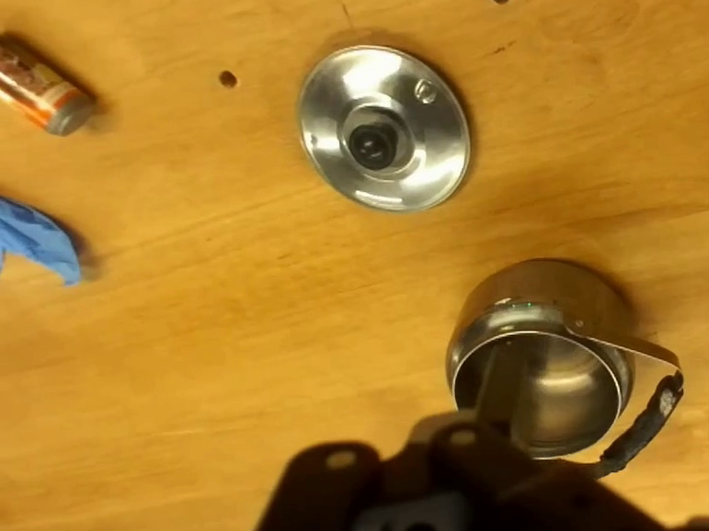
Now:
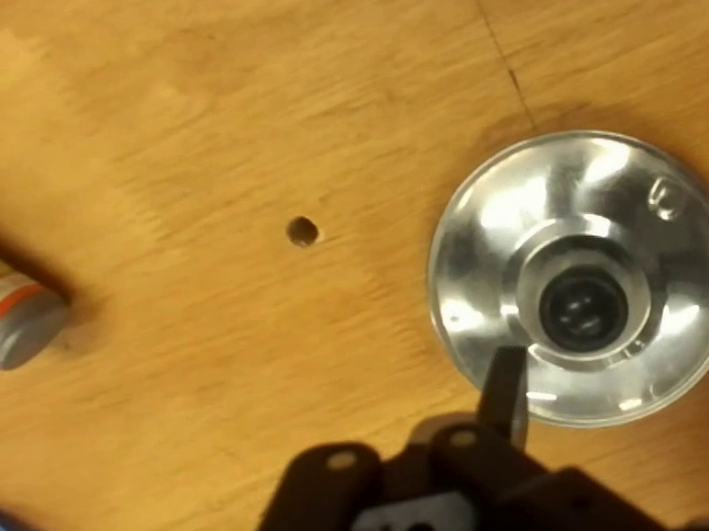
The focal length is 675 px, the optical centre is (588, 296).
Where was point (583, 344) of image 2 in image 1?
[373, 165]
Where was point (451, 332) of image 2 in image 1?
[310, 149]
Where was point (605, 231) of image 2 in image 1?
[389, 104]
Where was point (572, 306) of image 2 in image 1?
[366, 144]
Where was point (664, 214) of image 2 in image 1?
[424, 100]
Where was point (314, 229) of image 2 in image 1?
[235, 78]
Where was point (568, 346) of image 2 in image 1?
[366, 166]
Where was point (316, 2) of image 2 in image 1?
out of view
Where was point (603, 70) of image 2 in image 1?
[395, 12]
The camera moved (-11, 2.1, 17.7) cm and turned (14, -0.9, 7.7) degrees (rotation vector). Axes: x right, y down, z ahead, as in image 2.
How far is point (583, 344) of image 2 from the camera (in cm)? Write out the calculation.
In image 1: (373, 165)
Lens distortion: small
Corrected for the turn = (373, 165) rotated by (-14, 0.9, -7.7) degrees = (383, 360)
Disparity in x = 383 - 583 = -200 px
Pixels from centre = 383 - 588 = -205 px
Depth = (focal length · move right - pixels from centre · move ahead) / disparity = (675 · (-11) - (-205) · 17.7) / (-200) = (-7425 - (-3628.5)) / (-200) = -3796.5 / (-200) = 19.0 cm
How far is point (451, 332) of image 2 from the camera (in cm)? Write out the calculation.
In image 1: (310, 149)
Lens distortion: small
Corrected for the turn = (310, 149) rotated by (-14, 0.9, -7.7) degrees = (321, 353)
Disparity in x = 321 - 451 = -130 px
Pixels from centre = 321 - 588 = -267 px
Depth = (focal length · move right - pixels from centre · move ahead) / disparity = (675 · (-11) - (-267) · 17.7) / (-130) = (-7425 - (-4725.9)) / (-130) = -2699.1 / (-130) = 20.8 cm
